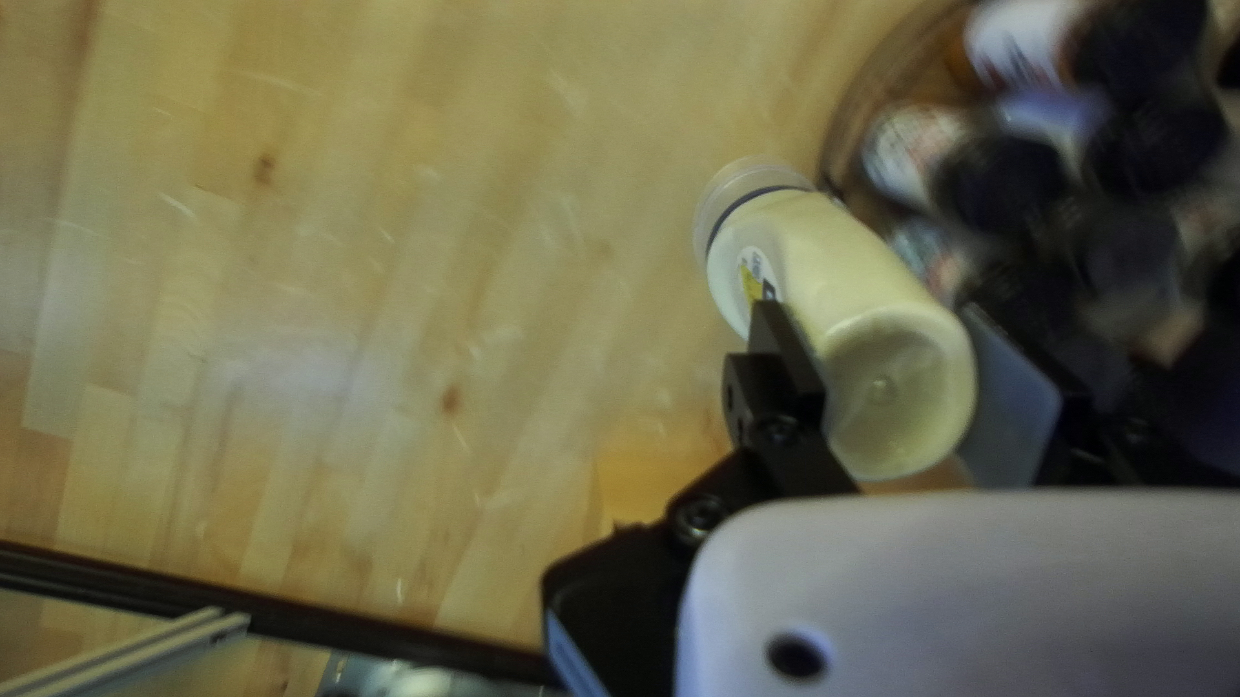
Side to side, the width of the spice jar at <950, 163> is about 46 mm.
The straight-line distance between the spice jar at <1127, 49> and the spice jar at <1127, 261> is 87 mm.
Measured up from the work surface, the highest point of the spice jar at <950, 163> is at 136 mm.
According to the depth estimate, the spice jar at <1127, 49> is 256 mm from the camera.
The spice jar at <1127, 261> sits 289 mm from the camera.
